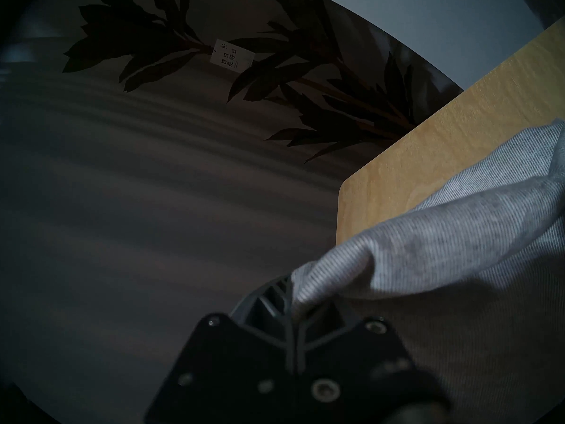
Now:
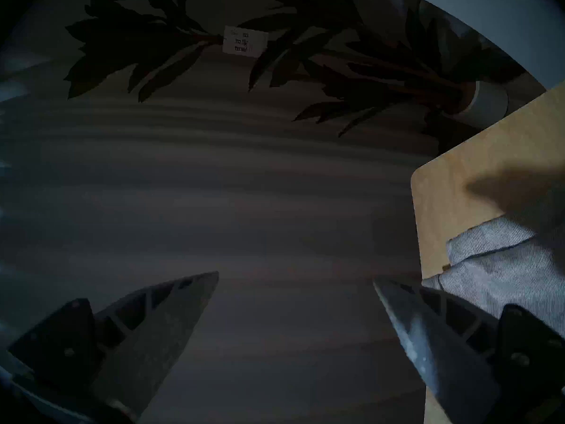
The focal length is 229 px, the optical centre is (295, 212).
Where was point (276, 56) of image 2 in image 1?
[258, 75]
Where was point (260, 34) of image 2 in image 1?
[247, 53]
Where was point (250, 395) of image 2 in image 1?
hidden
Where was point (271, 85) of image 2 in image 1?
[244, 99]
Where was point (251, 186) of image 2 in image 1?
[211, 191]
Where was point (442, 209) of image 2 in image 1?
[357, 216]
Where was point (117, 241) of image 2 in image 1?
[68, 216]
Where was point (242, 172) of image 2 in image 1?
[205, 176]
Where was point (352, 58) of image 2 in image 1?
[328, 92]
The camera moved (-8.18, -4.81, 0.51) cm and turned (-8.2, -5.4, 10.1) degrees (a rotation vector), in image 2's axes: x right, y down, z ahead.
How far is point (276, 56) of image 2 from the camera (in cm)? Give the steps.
Same point in image 1: (258, 75)
Lens distortion: too large to triangulate
Depth ≈ 62.1 cm
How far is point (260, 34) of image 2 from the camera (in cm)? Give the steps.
Same point in image 1: (247, 53)
Lens distortion: too large to triangulate
Depth ≈ 59.7 cm
